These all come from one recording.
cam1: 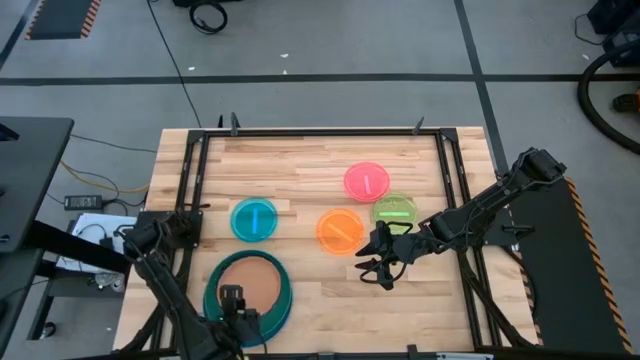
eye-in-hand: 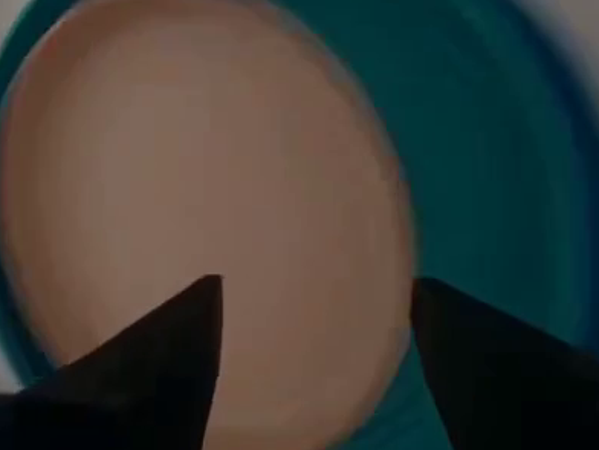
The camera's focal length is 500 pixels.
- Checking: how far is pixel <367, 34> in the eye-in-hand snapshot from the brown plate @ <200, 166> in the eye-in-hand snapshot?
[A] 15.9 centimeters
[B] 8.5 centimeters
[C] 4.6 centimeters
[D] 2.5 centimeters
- [B]
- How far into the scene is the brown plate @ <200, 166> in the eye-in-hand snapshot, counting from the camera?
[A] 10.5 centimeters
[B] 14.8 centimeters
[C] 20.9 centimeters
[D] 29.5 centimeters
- [C]
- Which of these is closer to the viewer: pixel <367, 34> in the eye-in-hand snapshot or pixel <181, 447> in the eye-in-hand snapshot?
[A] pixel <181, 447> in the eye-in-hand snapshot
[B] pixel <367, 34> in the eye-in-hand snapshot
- [A]
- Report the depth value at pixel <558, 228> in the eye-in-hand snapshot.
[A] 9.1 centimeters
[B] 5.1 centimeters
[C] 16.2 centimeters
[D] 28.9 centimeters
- [C]
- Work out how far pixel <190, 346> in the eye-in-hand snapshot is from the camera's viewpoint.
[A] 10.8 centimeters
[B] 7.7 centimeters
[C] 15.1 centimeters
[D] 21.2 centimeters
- [B]
